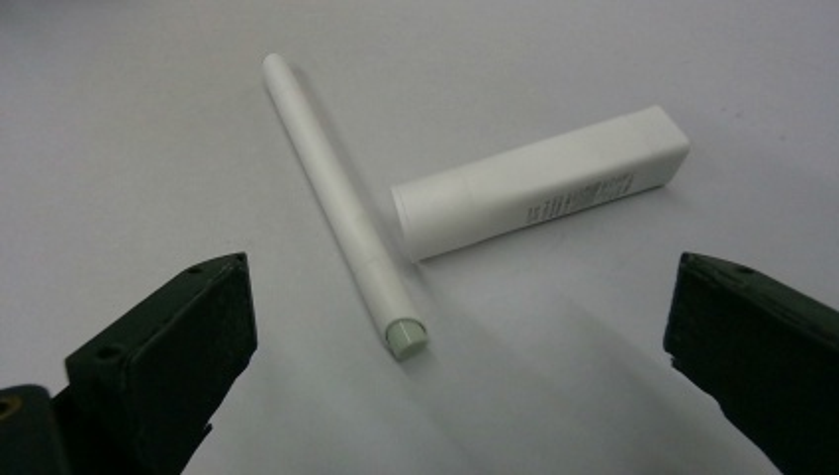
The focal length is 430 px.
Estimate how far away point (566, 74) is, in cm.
17.2
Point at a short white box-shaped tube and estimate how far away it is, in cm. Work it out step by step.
Location: (618, 157)
Opposite edges: (402, 225), (686, 136)
Apparent span = sqrt((686 - 402)^2 + (225 - 136)^2) = 298 px
True span: about 8.8 cm
Distance from the camera = focal length * true span / apparent span = 430 * 8.8 / 298 = 12.7 cm
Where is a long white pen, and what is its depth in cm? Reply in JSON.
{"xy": [392, 309], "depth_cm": 12.1}
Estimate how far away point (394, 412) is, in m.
0.12
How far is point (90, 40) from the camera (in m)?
0.24
